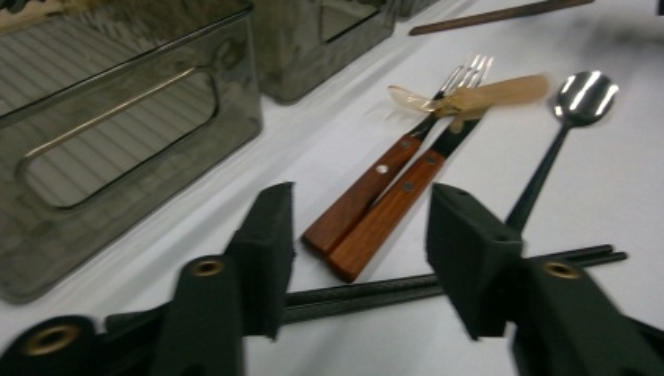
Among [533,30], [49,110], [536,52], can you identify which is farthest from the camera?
[533,30]

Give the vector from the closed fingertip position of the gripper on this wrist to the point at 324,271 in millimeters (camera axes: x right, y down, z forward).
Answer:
(-13, 32, 47)

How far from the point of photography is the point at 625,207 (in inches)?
7.79

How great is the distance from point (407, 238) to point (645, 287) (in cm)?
11.8

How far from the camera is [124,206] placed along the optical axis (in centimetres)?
15.6

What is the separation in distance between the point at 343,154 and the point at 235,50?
85 millimetres

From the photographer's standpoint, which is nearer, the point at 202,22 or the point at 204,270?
the point at 204,270

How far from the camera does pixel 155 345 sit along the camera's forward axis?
61 mm

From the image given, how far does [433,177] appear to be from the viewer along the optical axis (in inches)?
7.77

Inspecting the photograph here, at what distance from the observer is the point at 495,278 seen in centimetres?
7.1

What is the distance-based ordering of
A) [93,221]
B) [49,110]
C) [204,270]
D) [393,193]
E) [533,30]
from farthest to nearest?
[533,30] > [393,193] > [93,221] > [49,110] > [204,270]

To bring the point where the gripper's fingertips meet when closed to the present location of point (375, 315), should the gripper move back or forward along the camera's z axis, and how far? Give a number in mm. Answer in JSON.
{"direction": "forward", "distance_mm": 35}

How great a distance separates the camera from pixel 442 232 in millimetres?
89

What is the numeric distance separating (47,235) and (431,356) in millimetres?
162

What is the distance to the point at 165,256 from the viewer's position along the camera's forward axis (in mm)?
161

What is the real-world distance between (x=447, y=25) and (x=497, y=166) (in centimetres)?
18.4

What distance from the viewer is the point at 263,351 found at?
13.7cm

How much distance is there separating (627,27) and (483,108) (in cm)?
25.3

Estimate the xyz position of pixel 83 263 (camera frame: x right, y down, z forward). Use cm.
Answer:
(-11.4, 3.5, 15.4)

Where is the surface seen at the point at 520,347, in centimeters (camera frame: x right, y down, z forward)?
(3.7, 3.1, 6.7)

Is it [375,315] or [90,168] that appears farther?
[90,168]

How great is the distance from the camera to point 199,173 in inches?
7.38

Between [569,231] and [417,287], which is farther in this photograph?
[569,231]

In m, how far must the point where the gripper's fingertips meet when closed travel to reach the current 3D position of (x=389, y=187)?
0.076

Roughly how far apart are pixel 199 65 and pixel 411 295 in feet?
0.462

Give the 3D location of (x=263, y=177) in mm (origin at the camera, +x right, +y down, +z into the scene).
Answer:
(-39, -6, 195)

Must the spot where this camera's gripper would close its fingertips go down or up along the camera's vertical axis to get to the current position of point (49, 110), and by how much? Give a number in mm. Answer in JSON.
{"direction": "up", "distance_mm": 33}
